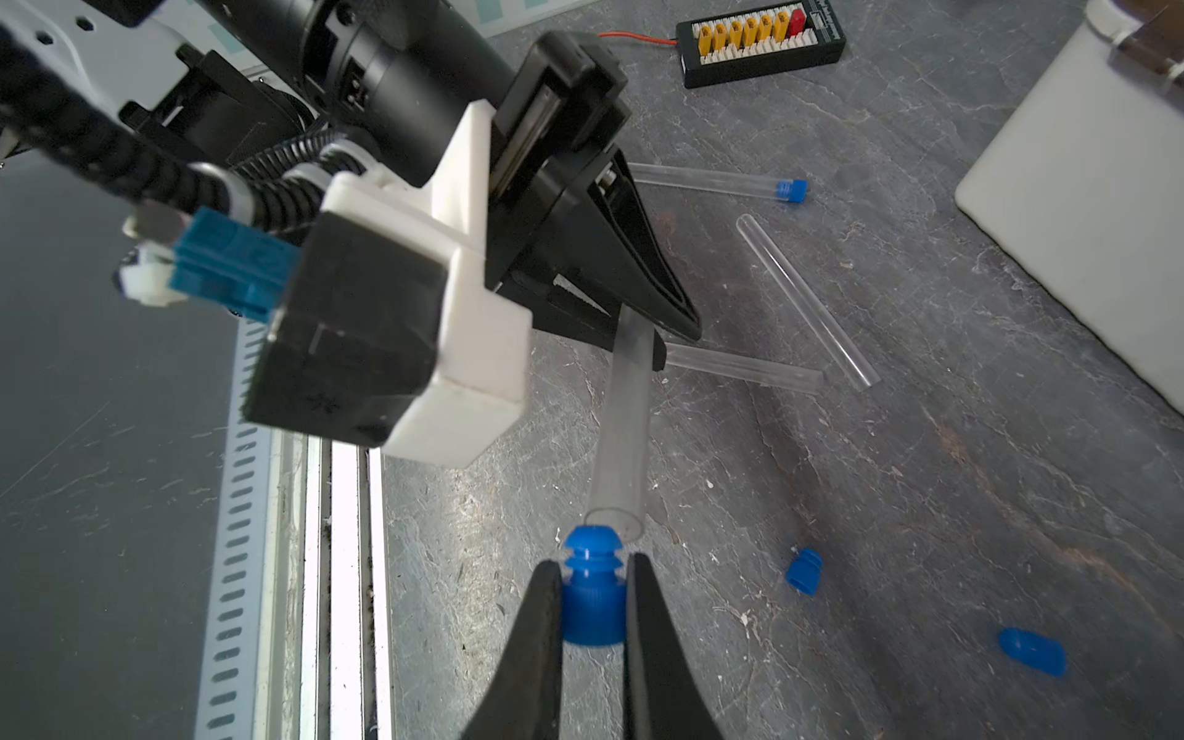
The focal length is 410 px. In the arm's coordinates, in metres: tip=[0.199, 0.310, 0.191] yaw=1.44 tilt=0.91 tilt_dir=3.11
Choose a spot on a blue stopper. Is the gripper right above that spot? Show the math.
Blue stopper: pixel (594, 592)
Where the gripper would land: (585, 595)
Error right in the image: about 0.003 m
Error up in the image: about 0.000 m
Image right, in the arm's axes = (cos(yaw), sin(yaw)) = (cos(1.44), sin(1.44)) = (0.130, 0.991)
Image up, in the arm's axes = (-sin(yaw), cos(yaw)) = (-0.991, 0.130)
Move = error right * image right + error up * image up = 0.003 * (0.130, 0.991) + 0.000 * (-0.991, 0.130) = (0.000, 0.003) m
Goal = tip + move = (0.199, 0.310) + (0.000, 0.003) = (0.199, 0.313) m
Length of the move = sqrt(0.000^2 + 0.003^2) = 0.003 m
Lined up (within 0.02 m)? 0.003 < 0.02, so yes
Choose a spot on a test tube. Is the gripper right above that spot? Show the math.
Test tube: pixel (861, 374)
Where the gripper would land: (585, 595)
Error right in the image: about 0.169 m
Error up in the image: about 0.118 m
Image right, in the arm's axes = (cos(yaw), sin(yaw)) = (cos(1.44), sin(1.44)) = (0.130, 0.991)
Image up, in the arm's axes = (-sin(yaw), cos(yaw)) = (-0.991, 0.130)
Move = error right * image right + error up * image up = 0.169 * (0.130, 0.991) + 0.118 * (-0.991, 0.130) = (-0.095, 0.183) m
Goal = tip + move = (0.199, 0.310) + (-0.095, 0.183) = (0.104, 0.493) m
Length of the move = sqrt((-0.095)^2 + 0.183^2) = 0.206 m
Lined up (within 0.02 m)? 0.206 >= 0.02, so no
